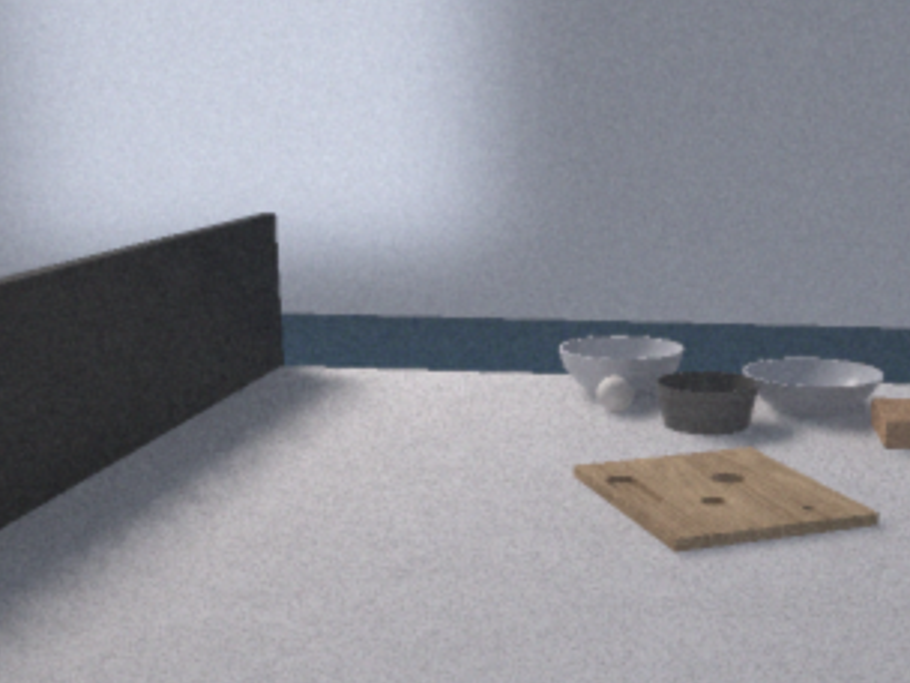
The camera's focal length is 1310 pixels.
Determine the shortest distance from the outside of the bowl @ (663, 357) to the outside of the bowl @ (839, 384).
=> 8 cm.
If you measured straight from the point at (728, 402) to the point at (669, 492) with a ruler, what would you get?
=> 24 cm.
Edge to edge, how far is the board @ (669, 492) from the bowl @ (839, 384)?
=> 14 cm.
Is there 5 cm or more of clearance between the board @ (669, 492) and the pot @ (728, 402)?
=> Yep.
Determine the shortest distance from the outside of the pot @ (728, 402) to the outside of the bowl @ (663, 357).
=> 5 cm.
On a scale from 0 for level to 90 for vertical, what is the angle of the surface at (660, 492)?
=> 6 degrees.
